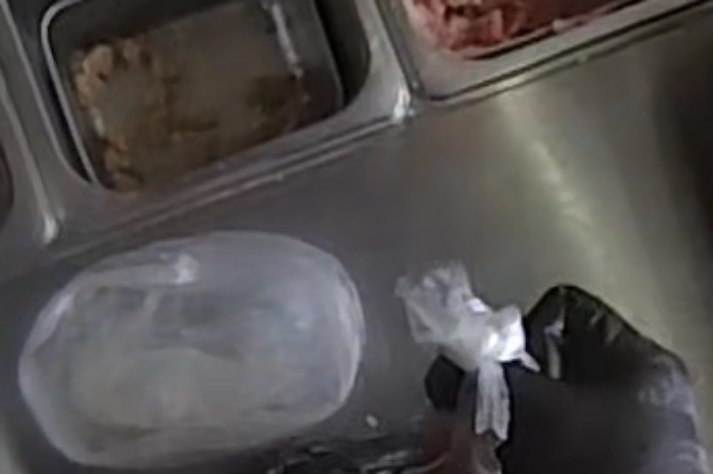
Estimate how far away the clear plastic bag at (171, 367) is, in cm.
58.2
